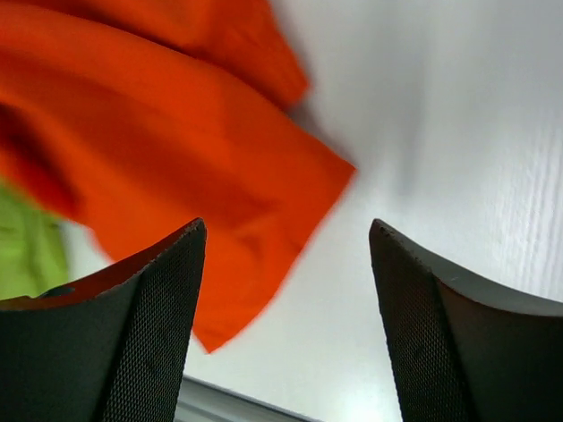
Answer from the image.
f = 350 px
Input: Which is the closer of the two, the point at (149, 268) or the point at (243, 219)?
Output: It's the point at (149, 268).
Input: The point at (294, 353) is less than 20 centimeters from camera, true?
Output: No.
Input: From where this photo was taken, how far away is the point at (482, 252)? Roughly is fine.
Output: It's roughly 24 centimeters from the lens.
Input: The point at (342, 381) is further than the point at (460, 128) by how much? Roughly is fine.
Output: By about 7 centimeters.
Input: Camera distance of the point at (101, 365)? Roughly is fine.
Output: Estimated at 7 centimeters.
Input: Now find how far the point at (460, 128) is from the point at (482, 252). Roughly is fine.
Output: I get 9 centimeters.
